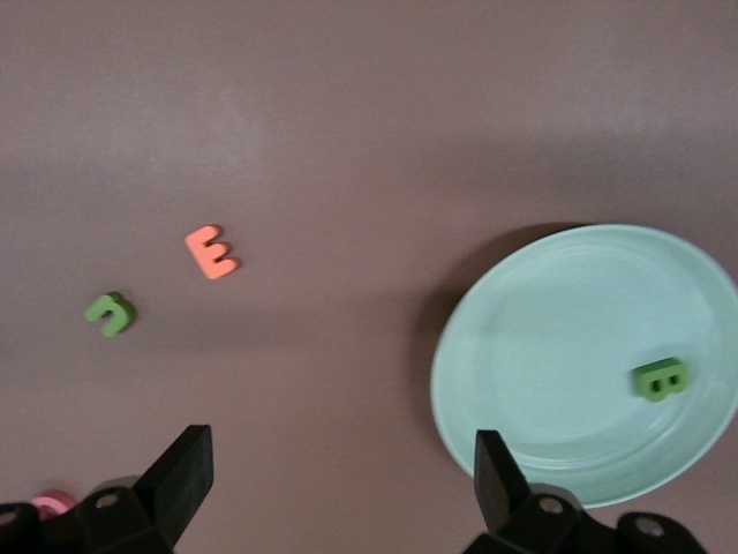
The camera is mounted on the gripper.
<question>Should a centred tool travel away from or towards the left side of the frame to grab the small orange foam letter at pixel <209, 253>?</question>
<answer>towards</answer>
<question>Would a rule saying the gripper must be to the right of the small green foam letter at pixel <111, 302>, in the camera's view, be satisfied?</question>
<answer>yes</answer>
